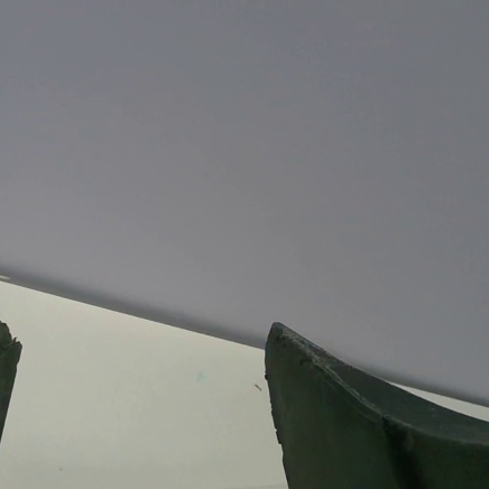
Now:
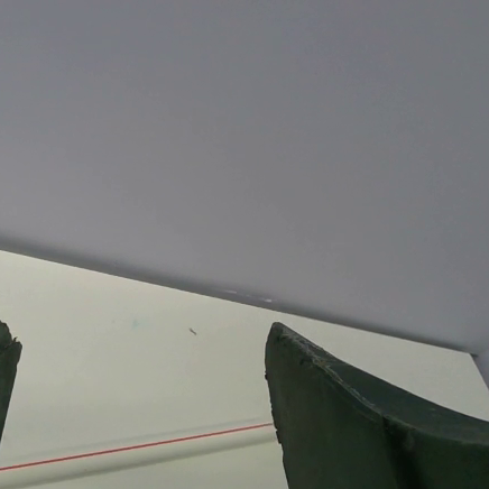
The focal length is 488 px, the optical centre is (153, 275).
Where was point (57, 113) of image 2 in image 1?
[132, 173]
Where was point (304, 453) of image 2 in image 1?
on the gripper
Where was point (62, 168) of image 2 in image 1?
[134, 224]
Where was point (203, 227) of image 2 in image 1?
[268, 282]
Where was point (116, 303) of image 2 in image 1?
[180, 355]
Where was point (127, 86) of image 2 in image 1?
[198, 148]
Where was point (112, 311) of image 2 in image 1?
[177, 363]
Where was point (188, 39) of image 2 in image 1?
[257, 105]
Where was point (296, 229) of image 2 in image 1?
[364, 286]
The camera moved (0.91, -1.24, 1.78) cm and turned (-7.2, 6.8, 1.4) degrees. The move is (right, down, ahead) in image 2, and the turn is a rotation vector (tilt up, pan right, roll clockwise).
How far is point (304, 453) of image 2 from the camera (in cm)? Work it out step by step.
Same point in image 1: it moves with the camera, so can't triangulate
Estimated depth ≈ 10.6 cm
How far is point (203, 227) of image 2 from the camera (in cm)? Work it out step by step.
Same point in image 1: (268, 282)
Lens distortion: small
Without the rotation = (268, 282) rotated by (7.2, -6.8, -1.4) degrees = (208, 219)
Parallax in y = 219 - 227 = -8 px, too small to triangulate
Estimated depth ≈ 64.3 cm
